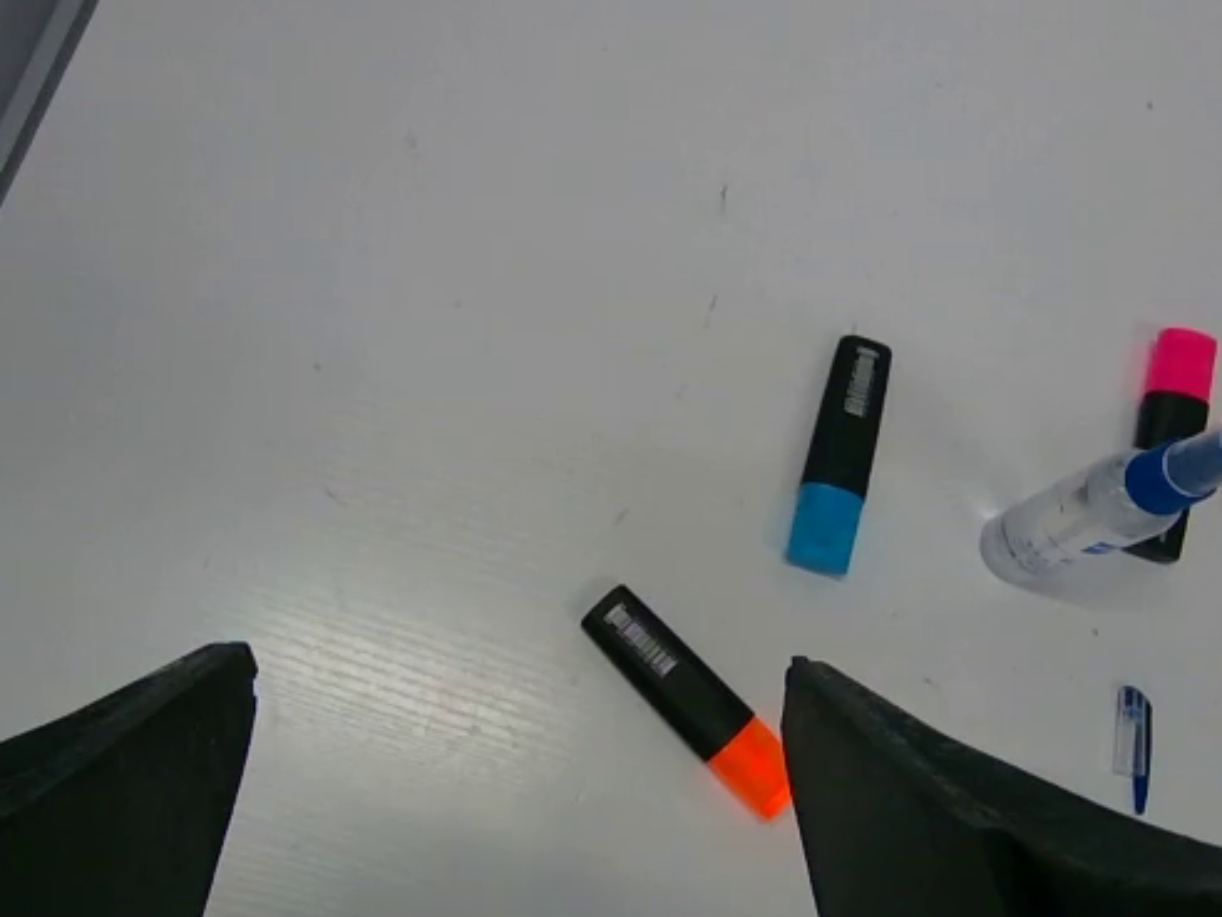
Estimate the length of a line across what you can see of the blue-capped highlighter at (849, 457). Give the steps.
Physical size ≈ 2.6 cm
Endpoints: (809, 447), (872, 463)
Size in the image = √((872 - 809)² + (463 - 447)²) = 65 px
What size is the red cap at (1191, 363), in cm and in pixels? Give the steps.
Physical size ≈ 2.6 cm
Endpoints: (1153, 357), (1214, 367)
Size in the image = √((1214 - 1153)² + (367 - 357)²) = 62 px
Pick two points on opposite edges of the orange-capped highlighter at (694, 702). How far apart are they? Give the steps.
Physical size ≈ 2.4 cm
Endpoints: (673, 723), (717, 680)
Size in the image = √((717 - 673)² + (723 - 680)²) = 62 px
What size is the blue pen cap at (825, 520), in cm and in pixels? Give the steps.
Physical size ≈ 3.4 cm
Endpoints: (815, 569), (833, 487)
Size in the image = √((833 - 815)² + (569 - 487)²) = 84 px
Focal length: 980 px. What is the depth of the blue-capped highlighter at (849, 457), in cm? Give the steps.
Distance = focal length × physical size / size in the image = 980 × 2.6 / 65 = 39.2 cm
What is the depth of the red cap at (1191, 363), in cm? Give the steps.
Distance = focal length × physical size / size in the image = 980 × 2.6 / 62 = 41.1 cm
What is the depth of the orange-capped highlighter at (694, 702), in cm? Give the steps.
Distance = focal length × physical size / size in the image = 980 × 2.4 / 62 = 37.9 cm
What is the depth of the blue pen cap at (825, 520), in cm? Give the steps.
Distance = focal length × physical size / size in the image = 980 × 3.4 / 84 = 39.7 cm
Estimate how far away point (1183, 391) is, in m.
0.419
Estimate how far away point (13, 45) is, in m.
0.446
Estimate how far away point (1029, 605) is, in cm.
40.7
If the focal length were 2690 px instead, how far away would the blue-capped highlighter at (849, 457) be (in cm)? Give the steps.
Distance = focal length × physical size / size in the image = 2690 × 2.6 / 65 = 107.6 cm
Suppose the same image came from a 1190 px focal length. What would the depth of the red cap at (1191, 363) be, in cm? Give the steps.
Distance = focal length × physical size / size in the image = 1190 × 2.6 / 62 = 49.9 cm
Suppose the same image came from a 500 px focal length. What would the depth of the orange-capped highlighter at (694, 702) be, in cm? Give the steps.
Distance = focal length × physical size / size in the image = 500 × 2.4 / 62 = 19.4 cm
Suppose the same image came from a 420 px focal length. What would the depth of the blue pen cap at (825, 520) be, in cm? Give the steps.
Distance = focal length × physical size / size in the image = 420 × 3.4 / 84 = 17.0 cm
